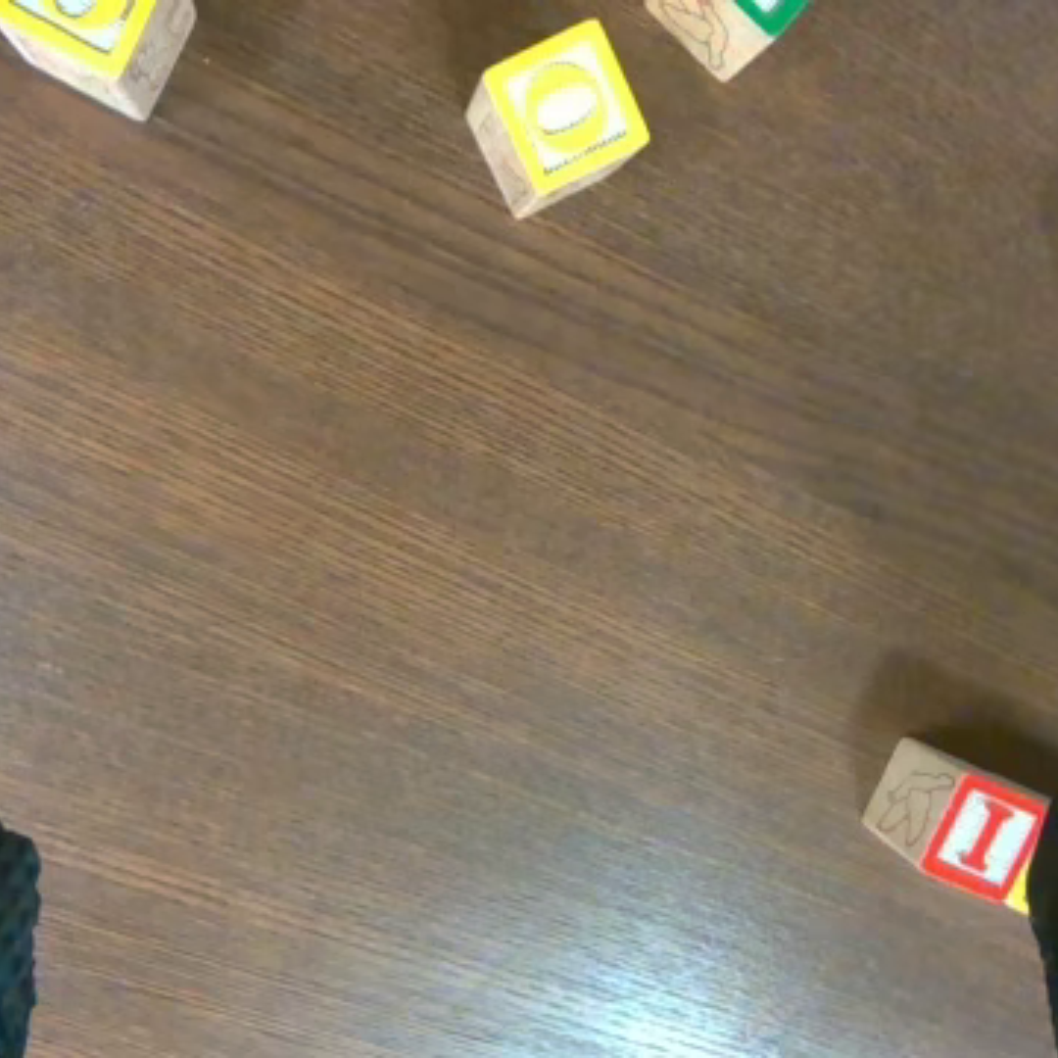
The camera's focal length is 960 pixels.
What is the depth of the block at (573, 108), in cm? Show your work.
Physical span ≈ 3.9 cm
Endpoints: (483, 154), (628, 82)
Apparent span = √((628 − 483)² + (154 − 82)²) = 162 px
Distance = focal length × physical span / apparent span = 960 × 3.9 / 162 = 23.1 cm
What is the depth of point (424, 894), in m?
0.264
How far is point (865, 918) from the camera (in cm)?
28.7
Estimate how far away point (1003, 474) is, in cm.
28.0
